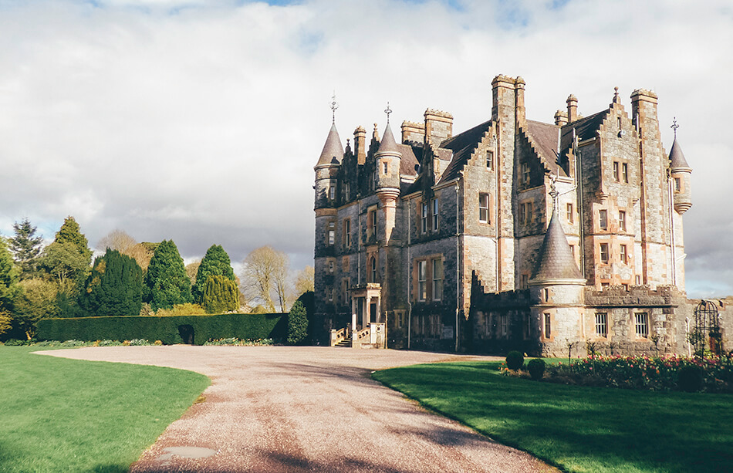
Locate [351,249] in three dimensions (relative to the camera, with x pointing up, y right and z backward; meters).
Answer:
(-0.99, -1.13, -47.25)

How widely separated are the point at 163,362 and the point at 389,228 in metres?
18.5

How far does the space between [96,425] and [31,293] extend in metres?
47.8

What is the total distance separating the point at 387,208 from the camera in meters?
42.0

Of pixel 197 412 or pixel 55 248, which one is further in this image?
pixel 55 248

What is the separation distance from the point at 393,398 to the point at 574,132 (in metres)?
28.1

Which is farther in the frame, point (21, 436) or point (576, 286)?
point (576, 286)

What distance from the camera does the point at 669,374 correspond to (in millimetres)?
16516

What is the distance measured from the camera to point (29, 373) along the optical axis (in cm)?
2134

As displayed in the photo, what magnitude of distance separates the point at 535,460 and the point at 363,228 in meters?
36.3

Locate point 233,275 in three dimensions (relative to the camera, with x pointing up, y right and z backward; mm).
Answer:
(-4819, -16625, -78312)

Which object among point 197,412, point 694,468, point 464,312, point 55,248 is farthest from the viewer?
point 55,248

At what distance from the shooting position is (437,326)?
38.3m

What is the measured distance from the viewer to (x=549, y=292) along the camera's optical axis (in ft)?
98.6

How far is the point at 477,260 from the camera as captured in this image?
36.8 metres

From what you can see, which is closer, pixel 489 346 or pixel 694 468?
pixel 694 468

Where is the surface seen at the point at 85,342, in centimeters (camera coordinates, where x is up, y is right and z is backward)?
(-846, -2251, -5019)

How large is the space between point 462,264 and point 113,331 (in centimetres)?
2986

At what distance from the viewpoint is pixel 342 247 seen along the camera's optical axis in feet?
159

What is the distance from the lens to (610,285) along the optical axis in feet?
104

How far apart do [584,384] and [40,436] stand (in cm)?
1334

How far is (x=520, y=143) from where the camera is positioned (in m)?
38.4

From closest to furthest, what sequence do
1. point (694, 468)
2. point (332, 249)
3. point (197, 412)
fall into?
point (694, 468) → point (197, 412) → point (332, 249)
